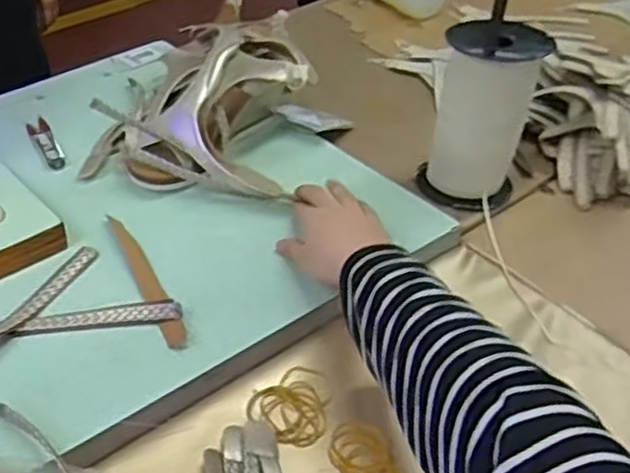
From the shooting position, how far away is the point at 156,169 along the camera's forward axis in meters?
0.718

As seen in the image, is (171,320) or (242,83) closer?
(171,320)

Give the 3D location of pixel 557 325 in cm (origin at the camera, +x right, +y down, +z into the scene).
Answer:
(20.2, 7.6, 67.8)

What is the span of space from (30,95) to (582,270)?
2.136 ft

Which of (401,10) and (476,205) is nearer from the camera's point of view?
(476,205)

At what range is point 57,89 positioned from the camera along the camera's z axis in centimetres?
87.8

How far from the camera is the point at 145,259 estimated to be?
65.3cm

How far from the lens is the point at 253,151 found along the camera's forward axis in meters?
0.816

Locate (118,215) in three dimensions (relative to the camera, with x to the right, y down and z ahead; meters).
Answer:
(-0.195, -0.021, 0.695)

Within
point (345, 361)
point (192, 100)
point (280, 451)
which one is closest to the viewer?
point (280, 451)

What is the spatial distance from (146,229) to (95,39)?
1.990 meters

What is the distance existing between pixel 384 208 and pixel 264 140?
168mm

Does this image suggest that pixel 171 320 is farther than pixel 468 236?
No

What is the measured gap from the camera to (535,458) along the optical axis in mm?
373

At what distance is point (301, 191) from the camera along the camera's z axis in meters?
0.699

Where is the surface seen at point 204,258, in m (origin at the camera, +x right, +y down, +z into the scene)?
(-0.104, 0.021, 0.668)

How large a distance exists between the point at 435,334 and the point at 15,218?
0.405m

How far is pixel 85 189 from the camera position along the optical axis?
724 mm

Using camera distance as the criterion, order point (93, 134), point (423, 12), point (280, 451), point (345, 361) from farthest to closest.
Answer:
point (423, 12) > point (93, 134) > point (345, 361) > point (280, 451)

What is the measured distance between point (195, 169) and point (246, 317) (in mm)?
180

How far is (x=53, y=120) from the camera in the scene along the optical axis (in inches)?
32.21

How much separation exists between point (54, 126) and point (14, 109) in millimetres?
76

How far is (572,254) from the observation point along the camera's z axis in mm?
765
